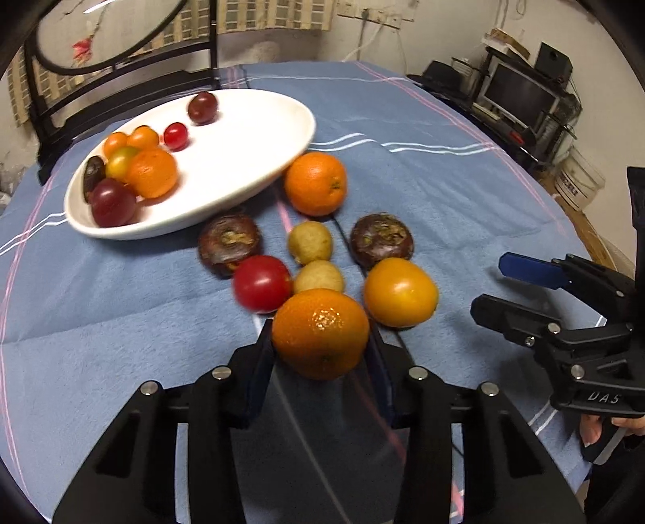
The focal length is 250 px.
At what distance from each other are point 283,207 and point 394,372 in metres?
0.139

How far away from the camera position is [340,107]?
31.3cm

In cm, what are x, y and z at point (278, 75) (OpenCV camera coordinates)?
(-8.4, -39.2, 39.7)

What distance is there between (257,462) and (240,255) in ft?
0.363

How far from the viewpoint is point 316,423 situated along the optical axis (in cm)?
10.1

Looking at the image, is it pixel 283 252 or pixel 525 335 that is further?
pixel 283 252

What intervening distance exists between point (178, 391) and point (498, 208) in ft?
1.013

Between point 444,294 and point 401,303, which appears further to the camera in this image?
point 444,294

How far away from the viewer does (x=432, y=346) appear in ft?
0.426

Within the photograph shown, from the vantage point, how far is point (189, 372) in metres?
0.108

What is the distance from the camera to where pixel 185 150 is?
209 millimetres

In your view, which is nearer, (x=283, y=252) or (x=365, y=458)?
(x=365, y=458)

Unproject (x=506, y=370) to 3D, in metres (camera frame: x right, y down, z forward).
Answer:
(0.128, 0.071, 0.121)

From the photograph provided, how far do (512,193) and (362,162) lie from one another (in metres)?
0.209

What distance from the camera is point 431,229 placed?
185 mm

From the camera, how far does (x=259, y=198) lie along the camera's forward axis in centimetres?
18.2

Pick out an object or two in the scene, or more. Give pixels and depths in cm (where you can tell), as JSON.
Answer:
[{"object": "counter", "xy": [100, 314]}, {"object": "red tomato", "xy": [262, 282], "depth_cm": 11.7}, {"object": "white plate", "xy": [258, 121], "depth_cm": 24.2}, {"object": "smooth yellow-orange fruit", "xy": [399, 292], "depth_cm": 11.3}]

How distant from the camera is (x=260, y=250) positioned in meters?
0.146
